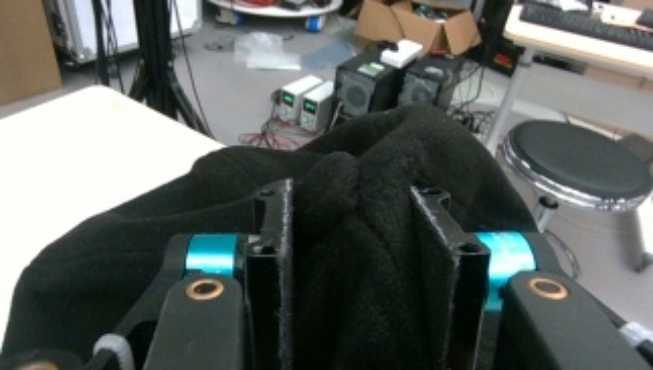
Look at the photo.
### Which has the larger distance to the camera, the fabric at pixel column 356, row 255 or point column 368, row 102?
point column 368, row 102

### For this image, determine the depth of point column 433, row 55. I need it in inches. Digits only.
73.2

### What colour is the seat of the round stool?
The seat is black.

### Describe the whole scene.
A gripper with two black jaws is in front of a bunched-up black cloth on a white table. Behind it is a grey floor with electronic boxes, cables and an open cardboard box. A round stool stands on the right beside another table with a keyboard on it.

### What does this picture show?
A two-jawed gripper is at a piece of dark fabric draped over the edge of a white table, with a cluttered room behind it.

